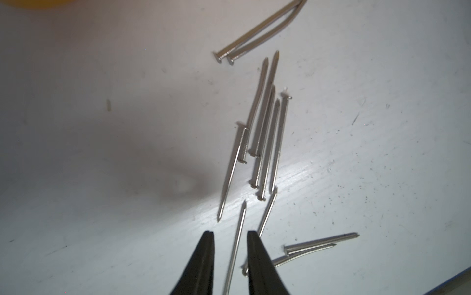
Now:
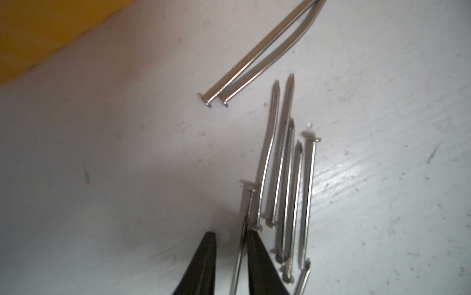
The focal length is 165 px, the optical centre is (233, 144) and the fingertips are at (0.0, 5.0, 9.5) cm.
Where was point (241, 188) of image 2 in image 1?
[235, 129]
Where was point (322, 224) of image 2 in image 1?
[287, 161]
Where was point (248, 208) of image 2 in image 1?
[239, 143]
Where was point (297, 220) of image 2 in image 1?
[271, 156]
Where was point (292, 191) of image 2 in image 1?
[270, 134]
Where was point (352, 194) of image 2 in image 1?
[307, 141]
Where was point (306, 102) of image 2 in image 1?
[284, 72]
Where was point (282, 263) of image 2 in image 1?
[258, 189]
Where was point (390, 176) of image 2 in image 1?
[331, 131]
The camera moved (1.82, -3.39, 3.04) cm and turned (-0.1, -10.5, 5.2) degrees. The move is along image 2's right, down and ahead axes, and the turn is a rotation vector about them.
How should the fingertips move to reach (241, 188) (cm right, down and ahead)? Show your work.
Match in image 1: (235, 129)
Lens distortion: small
Without the rotation = (235, 129) rotated by (0.1, 10.5, -5.2) degrees = (264, 127)
Parallax in y = 127 - 188 = -61 px
Pixels from centre = 127 - 144 = -17 px
Depth = (focal length * move down - pixels from centre * move ahead) / parallax = (165 * (-3.39) - (-17) * 3.04) / (-61) = (-559.35 - (-51.68)) / (-61) = -507.67 / (-61) = 8.3 cm
Right of the camera = (x - centre x) * depth / focal length = (241 - 233) * 8.3 / 165 = 0.4 cm
Down from the camera = (y - centre y) * depth / focal length = (188 - 144) * 8.3 / 165 = 2.2 cm
Offset = (right, down, depth) - fingertips = (0.4, 2.2, 8.3) - (0.0, 5.0, 9.5) = (0.4, -2.8, -1.2) cm
Would closing now pinch that exact spot? no
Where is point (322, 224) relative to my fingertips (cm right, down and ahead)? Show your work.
Match in image 1: (287, 161)
Lens distortion: small
Without the rotation = (287, 161) rotated by (0.1, 10.5, -5.2) degrees = (324, 155)
Parallax in y = 155 - 224 = -69 px
Pixels from centre = 155 - 144 = 11 px
Depth = (focal length * move down - pixels from centre * move ahead) / parallax = (165 * (-3.39) - 11 * 3.04) / (-69) = (-559.35 - 33.44) / (-69) = -592.79 / (-69) = 8.6 cm
Right of the camera ≈ 4.6 cm
Down from the camera ≈ 3.9 cm
Offset = (right, down, depth) - fingertips = (4.6, 3.9, 8.6) - (0.0, 5.0, 9.5) = (4.6, -1.1, -0.9) cm
Would closing now pinch that exact spot? maybe
